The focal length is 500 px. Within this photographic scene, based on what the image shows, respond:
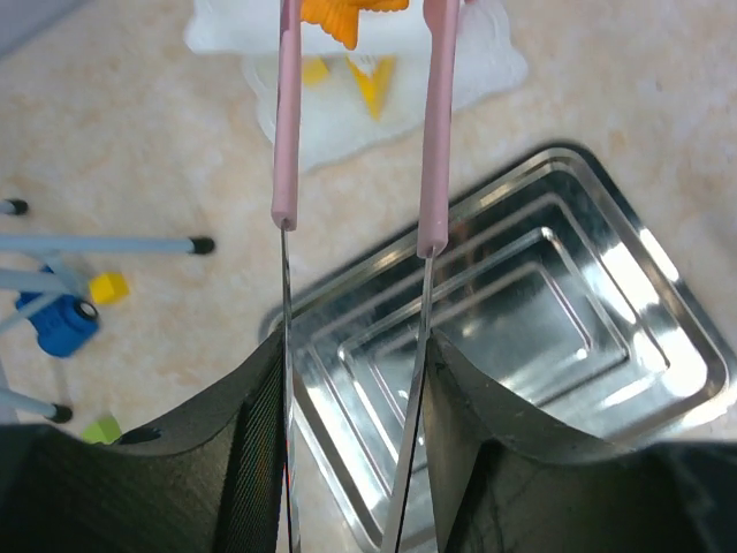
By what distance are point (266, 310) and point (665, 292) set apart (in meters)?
0.355

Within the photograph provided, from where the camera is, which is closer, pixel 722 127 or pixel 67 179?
pixel 722 127

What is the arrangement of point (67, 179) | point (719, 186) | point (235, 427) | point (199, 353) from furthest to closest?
point (67, 179)
point (199, 353)
point (719, 186)
point (235, 427)

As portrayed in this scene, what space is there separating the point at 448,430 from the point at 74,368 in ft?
1.864

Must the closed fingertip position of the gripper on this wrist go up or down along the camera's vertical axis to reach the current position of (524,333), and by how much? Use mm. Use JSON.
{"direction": "down", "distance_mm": 30}

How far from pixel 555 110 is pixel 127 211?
446mm

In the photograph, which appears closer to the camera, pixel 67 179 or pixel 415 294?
pixel 415 294

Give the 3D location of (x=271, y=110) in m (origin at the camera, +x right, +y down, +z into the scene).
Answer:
(-0.096, -0.164, 0.488)

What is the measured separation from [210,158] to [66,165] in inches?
7.24

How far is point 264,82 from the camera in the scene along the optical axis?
493 mm

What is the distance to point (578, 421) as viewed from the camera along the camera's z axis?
421 mm

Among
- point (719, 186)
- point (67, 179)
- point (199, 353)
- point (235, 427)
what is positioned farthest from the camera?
point (67, 179)

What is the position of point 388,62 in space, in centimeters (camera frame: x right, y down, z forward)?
(1.9, -20.1, 46.8)

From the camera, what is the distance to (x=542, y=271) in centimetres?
43.8

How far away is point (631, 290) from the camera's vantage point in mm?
421

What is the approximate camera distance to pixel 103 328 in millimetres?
528

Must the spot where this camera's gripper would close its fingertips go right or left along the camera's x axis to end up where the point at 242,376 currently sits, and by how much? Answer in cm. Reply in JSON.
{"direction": "left", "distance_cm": 2.3}

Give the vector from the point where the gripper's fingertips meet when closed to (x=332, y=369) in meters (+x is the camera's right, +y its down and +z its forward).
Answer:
(-0.031, 0.068, 0.321)

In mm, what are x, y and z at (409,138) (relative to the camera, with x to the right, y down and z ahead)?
(38, -131, 474)

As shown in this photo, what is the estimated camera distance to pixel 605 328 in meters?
0.423

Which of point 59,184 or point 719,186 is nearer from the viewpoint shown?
point 719,186

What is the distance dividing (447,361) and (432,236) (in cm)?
3.6

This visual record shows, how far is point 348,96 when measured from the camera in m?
0.484

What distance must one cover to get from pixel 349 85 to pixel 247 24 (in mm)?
137

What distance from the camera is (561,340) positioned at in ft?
1.411

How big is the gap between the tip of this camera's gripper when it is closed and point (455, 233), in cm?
32.2

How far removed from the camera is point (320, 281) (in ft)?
1.567
